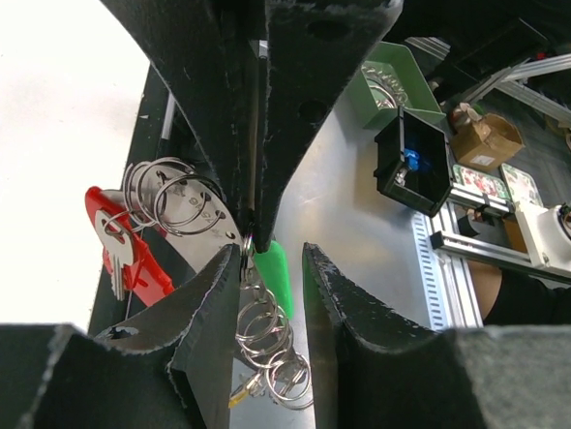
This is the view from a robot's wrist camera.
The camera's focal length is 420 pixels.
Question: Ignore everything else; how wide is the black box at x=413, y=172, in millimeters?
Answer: 149 millimeters wide.

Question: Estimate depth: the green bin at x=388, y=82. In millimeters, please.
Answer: 917 millimeters from the camera.

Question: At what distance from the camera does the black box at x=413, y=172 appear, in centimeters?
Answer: 82.4 centimeters from the camera.

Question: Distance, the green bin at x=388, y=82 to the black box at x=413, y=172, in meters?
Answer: Roughly 0.225 meters in a straight line.

